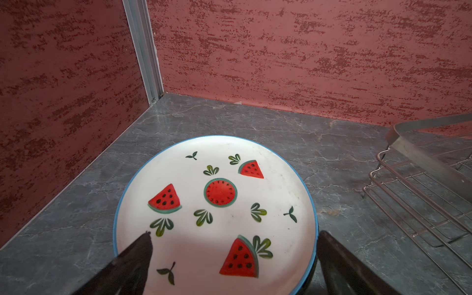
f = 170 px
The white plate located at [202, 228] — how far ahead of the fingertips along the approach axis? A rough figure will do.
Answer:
Roughly 5 cm
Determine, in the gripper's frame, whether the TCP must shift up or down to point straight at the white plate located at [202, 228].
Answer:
Down
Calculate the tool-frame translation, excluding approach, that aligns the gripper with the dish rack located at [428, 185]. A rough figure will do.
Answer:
Right 33 cm, down 9 cm
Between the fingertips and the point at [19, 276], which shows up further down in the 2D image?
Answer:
The point at [19, 276]
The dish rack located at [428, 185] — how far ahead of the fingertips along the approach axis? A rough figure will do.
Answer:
Roughly 15 cm
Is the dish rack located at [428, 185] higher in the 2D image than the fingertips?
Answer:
Yes
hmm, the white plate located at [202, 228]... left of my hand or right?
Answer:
Left
